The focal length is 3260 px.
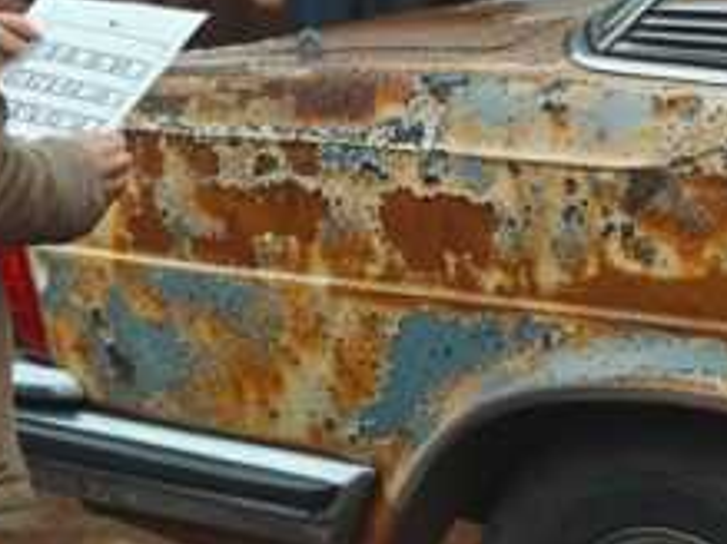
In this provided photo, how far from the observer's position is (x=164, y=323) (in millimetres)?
4669

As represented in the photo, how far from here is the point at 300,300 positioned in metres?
4.48

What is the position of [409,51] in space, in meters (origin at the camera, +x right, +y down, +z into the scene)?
(0.07, -0.31, 4.62)

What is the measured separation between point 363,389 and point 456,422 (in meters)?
0.18

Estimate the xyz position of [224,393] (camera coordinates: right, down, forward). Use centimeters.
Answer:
(-19, 17, 459)

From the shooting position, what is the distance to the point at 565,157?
4180 millimetres

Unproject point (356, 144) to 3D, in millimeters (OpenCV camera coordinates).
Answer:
(-9, -173, 4422)

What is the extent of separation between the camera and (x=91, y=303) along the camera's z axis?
478cm

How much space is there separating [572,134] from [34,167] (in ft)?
3.69

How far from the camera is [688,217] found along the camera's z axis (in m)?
4.04

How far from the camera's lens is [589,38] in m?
4.42

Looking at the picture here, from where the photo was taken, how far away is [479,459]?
14.5 ft

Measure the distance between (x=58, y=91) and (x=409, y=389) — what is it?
983 millimetres

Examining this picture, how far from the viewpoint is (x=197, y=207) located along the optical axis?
4.64m

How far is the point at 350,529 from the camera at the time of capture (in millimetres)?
4437

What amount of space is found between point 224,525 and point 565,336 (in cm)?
67

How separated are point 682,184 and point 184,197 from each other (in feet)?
2.92

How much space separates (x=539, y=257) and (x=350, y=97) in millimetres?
449
